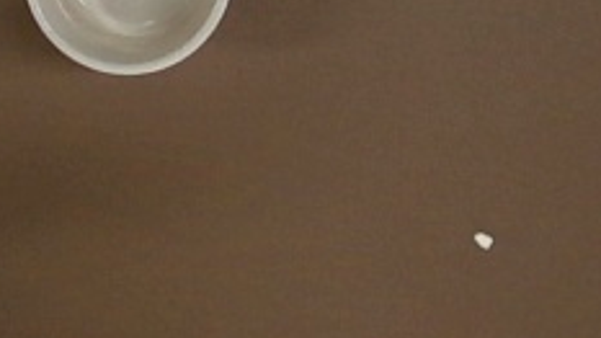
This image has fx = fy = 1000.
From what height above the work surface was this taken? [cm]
53.6
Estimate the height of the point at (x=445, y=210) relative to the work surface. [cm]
0.0
